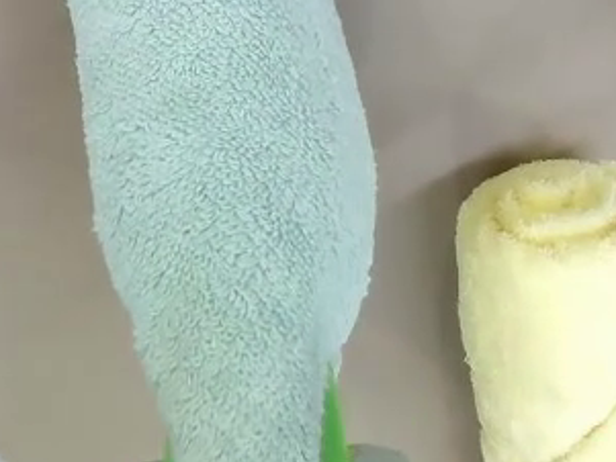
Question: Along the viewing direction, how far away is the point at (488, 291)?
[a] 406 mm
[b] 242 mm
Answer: [b] 242 mm

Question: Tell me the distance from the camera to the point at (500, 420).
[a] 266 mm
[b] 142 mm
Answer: [a] 266 mm

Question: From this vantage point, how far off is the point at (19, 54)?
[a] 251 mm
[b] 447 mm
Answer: [a] 251 mm

